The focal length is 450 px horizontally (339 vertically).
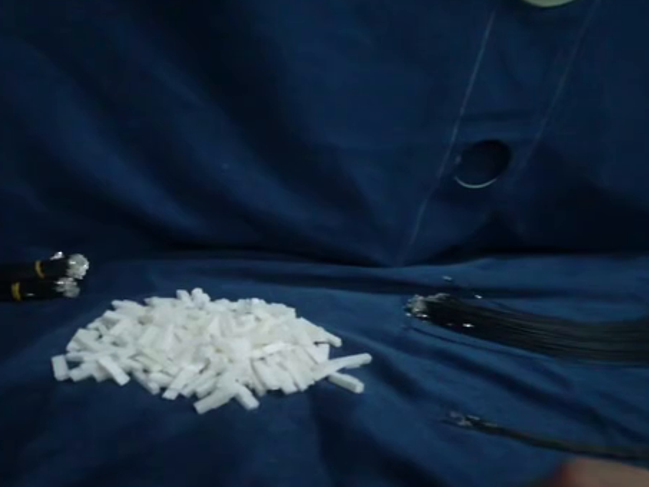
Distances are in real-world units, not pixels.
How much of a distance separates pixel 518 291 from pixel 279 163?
0.283m

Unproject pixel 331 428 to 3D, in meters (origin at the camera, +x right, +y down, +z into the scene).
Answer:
(0.005, 0.153, 0.272)

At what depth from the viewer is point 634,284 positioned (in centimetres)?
51.8

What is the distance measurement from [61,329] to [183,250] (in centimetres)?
16.0

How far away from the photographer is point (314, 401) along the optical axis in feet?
0.975

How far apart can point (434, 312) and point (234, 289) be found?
0.187 m

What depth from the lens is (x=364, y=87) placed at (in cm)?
39.0

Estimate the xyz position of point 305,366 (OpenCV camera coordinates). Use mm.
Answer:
(-13, 117, 316)

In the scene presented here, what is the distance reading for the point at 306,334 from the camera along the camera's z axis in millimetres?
356

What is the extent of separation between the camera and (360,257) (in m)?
0.457

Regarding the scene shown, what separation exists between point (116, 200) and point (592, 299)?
465 mm

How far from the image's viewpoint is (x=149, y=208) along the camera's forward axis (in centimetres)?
41.2

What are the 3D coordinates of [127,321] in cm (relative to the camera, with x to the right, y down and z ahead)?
(-16.2, 8.4, 34.6)

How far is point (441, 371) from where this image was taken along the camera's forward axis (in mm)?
345

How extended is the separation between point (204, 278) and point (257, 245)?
2.72 inches

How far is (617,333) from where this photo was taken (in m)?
0.432

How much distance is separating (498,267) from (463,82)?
240 millimetres

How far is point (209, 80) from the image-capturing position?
14.41 inches
